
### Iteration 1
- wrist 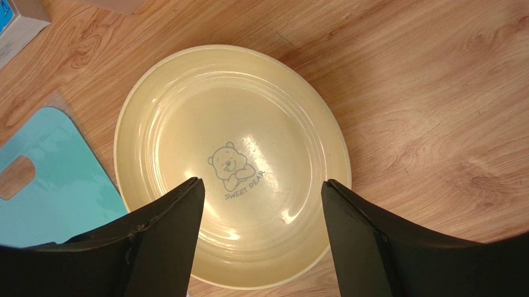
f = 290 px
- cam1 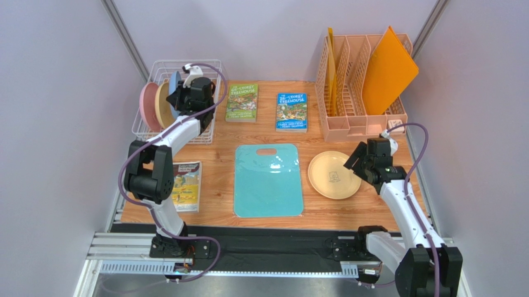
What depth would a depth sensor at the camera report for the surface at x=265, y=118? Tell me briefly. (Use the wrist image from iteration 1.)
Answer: 0.229 m, roughly.
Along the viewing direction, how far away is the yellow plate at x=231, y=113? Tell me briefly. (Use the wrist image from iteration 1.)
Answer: It's about 0.236 m away.

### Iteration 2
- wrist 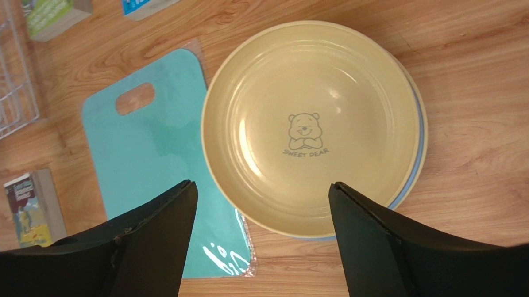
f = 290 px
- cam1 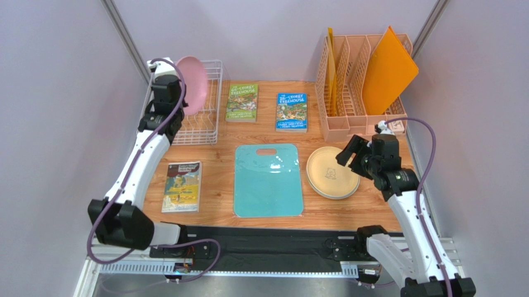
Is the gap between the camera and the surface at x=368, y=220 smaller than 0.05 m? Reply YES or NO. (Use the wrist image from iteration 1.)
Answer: NO
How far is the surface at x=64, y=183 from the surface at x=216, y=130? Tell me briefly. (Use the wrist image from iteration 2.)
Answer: About 0.382 m apart.
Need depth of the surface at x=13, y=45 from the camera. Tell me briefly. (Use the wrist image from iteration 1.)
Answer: 0.272 m or so.
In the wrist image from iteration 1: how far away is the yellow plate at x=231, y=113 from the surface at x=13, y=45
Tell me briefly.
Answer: approx 0.230 m
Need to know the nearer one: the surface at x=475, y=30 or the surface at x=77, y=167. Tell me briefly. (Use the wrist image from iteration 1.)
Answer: I'd say the surface at x=475, y=30.
